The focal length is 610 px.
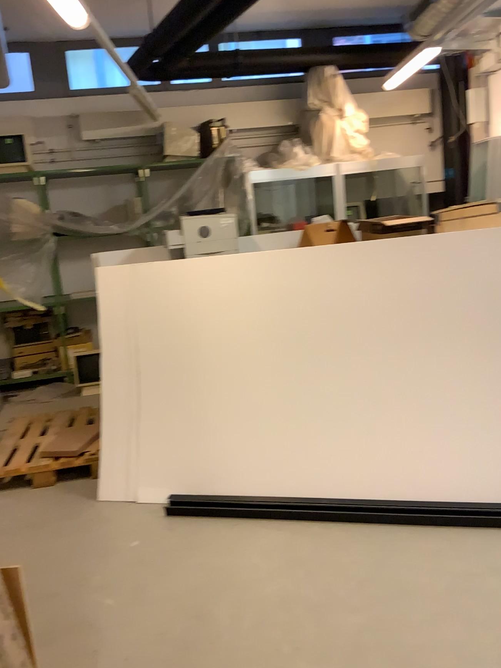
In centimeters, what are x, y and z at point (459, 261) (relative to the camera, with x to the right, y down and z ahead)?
(104, -36, 305)

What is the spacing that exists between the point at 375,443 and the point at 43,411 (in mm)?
2887

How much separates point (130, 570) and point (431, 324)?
1880 millimetres

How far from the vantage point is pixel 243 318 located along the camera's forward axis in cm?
346

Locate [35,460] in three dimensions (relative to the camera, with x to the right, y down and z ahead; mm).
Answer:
(-1385, 813, 3946)

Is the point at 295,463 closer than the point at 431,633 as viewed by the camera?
No

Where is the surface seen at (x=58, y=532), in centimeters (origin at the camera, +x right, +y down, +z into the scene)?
(-101, 104, 323)

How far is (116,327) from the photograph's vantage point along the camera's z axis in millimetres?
3666

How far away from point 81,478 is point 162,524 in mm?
947

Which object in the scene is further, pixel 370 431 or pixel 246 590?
pixel 370 431

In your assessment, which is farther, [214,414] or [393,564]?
[214,414]

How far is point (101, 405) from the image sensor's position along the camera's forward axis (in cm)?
364

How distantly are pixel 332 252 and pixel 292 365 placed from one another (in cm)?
65

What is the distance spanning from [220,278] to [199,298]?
0.17m

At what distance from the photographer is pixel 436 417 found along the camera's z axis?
317cm

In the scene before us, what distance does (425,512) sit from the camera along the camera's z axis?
3.07 metres

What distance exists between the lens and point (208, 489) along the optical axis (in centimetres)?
350

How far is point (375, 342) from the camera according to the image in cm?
324

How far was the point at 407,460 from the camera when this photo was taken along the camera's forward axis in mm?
3210

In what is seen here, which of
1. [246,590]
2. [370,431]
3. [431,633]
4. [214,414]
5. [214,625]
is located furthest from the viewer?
[214,414]

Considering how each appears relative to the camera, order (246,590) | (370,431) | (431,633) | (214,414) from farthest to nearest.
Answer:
(214,414) → (370,431) → (246,590) → (431,633)

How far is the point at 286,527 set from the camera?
3119mm

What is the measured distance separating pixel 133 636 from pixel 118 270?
2028 mm
